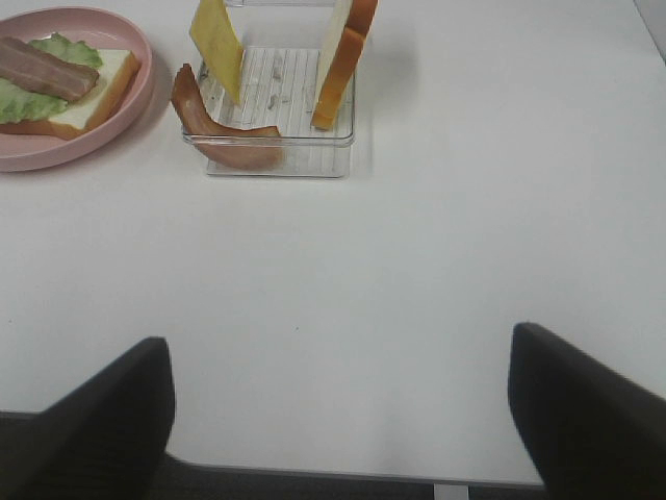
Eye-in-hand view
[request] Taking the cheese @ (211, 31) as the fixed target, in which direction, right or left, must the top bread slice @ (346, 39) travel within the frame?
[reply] Left.
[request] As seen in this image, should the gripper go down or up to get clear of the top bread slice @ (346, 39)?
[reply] Down.
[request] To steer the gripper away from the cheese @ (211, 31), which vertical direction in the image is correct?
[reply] Down.
